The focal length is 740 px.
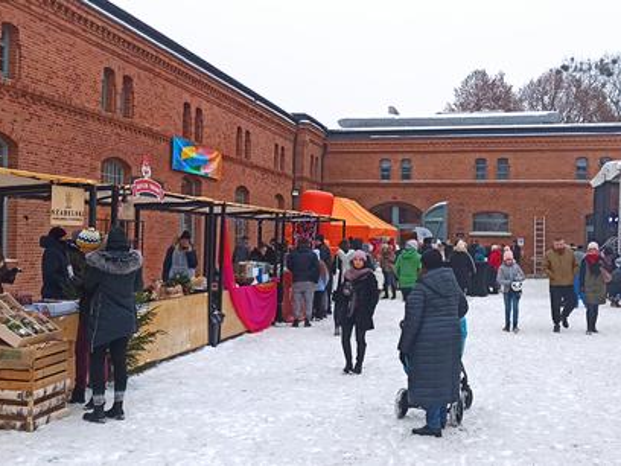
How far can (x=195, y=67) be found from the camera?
23.1 m

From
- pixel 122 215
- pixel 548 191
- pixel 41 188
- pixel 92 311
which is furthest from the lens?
pixel 548 191

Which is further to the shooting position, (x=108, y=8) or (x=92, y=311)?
(x=108, y=8)

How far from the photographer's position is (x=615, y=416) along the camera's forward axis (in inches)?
303

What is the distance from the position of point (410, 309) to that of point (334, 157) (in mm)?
32739

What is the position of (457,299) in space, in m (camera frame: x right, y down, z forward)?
(1.34, 0.60, 6.76)

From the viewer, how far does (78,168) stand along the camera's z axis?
17416mm

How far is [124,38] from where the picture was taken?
19.0 meters

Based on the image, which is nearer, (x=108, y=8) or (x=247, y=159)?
(x=108, y=8)

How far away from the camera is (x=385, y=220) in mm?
39183

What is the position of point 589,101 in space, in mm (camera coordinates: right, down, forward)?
(19103, -9003, 50530)

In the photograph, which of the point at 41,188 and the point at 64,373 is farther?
the point at 41,188

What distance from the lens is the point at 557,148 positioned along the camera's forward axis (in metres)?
36.3

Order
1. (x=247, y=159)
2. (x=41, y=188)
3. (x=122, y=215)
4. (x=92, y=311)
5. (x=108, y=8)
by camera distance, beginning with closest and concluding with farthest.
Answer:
1. (x=92, y=311)
2. (x=41, y=188)
3. (x=122, y=215)
4. (x=108, y=8)
5. (x=247, y=159)

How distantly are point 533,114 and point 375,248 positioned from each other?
17.9 metres

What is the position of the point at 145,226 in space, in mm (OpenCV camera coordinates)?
(-4547, -189, 20588)

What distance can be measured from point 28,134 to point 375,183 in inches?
978

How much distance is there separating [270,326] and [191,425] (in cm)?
748

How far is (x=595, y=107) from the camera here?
50367 mm

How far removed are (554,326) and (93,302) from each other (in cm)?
1006

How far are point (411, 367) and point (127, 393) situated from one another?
3.44 metres

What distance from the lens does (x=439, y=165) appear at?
124 ft

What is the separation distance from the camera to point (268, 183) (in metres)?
31.0
